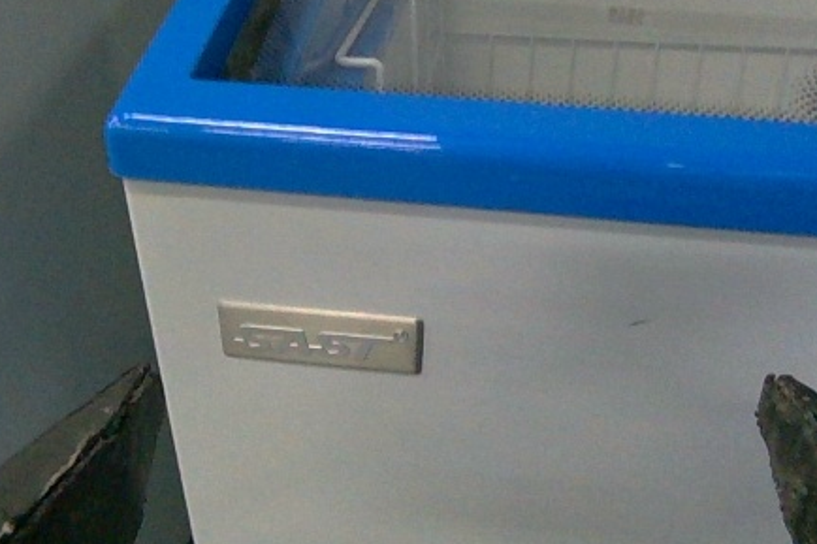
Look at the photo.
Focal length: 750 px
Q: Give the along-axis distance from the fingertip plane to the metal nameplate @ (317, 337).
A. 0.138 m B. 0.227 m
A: A.
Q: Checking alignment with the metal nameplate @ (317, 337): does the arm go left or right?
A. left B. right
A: A.
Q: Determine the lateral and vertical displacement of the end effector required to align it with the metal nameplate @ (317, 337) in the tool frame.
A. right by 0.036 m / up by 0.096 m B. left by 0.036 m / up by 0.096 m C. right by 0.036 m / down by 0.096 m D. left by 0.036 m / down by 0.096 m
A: D.
